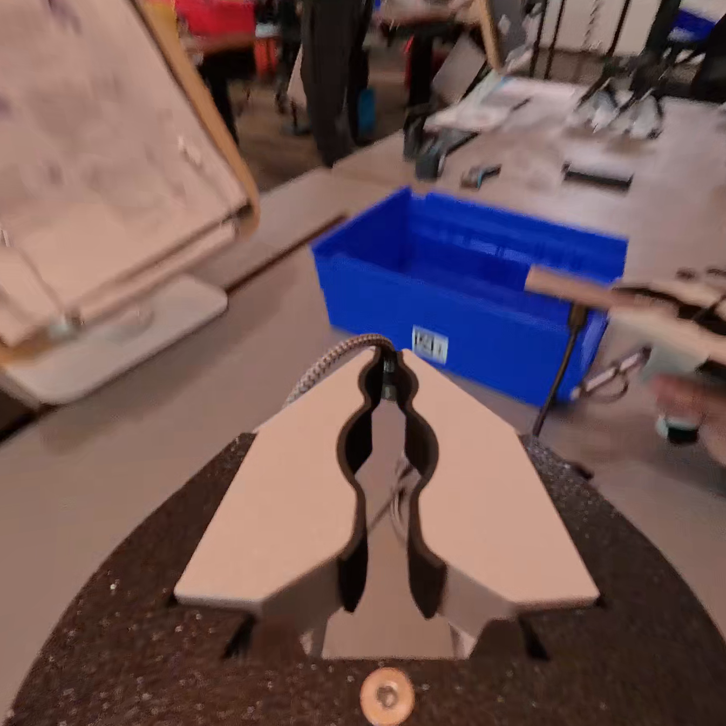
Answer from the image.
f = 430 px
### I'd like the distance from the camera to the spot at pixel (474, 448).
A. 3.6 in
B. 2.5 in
A

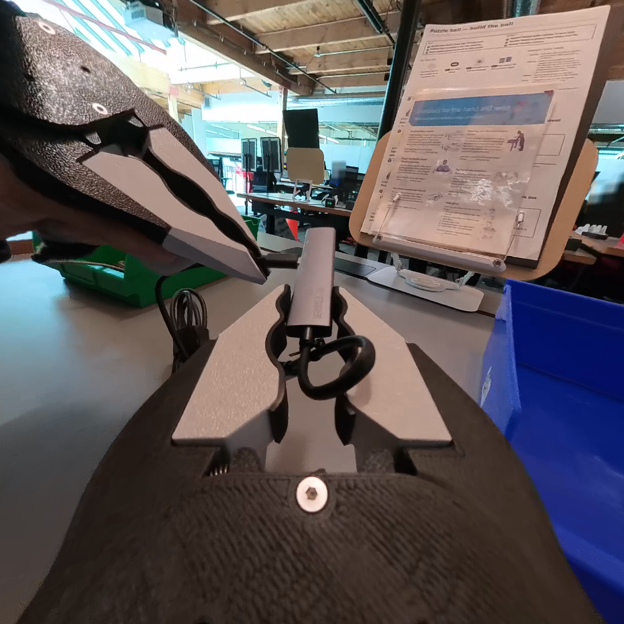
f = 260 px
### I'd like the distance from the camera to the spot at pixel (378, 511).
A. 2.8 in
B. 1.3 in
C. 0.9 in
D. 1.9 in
D

